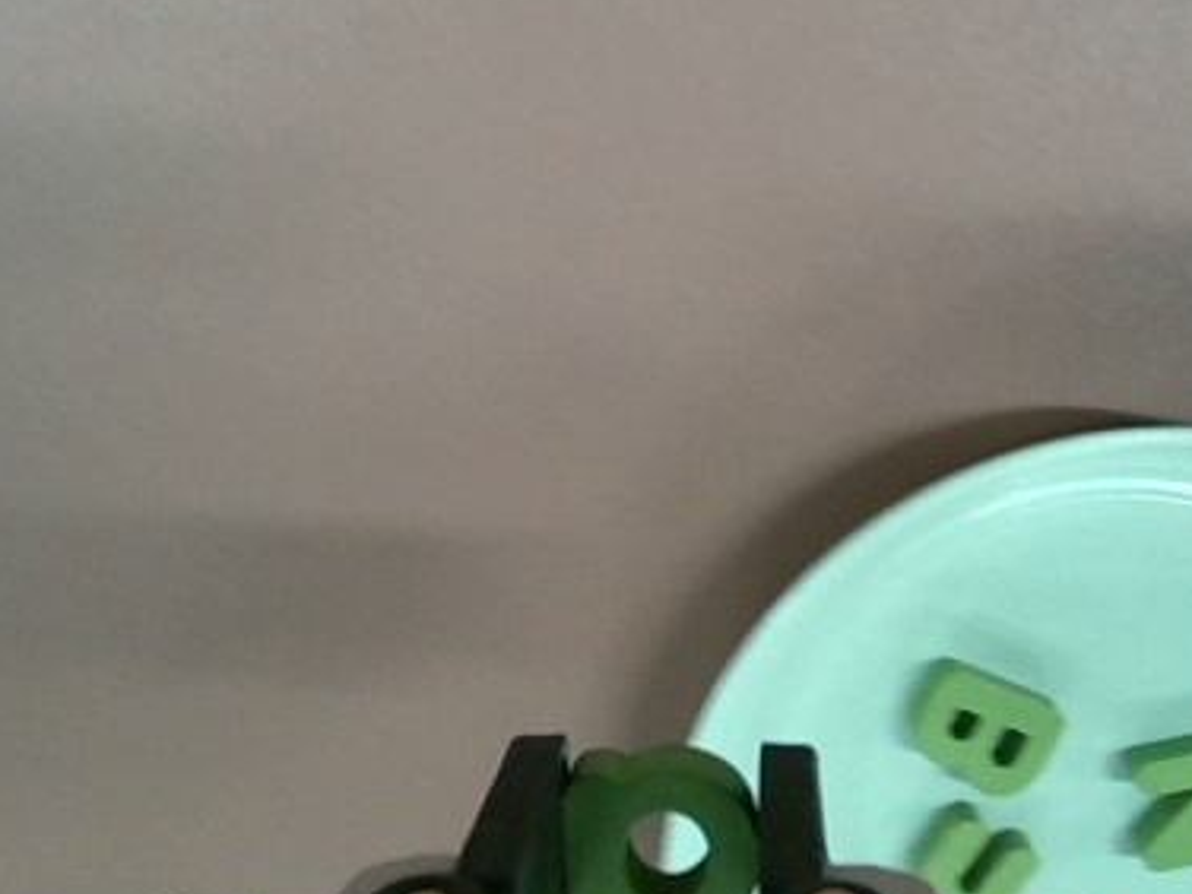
Query: need width of the small green letter at x=990, y=730
Answer in centimetres.
Result: 3.2
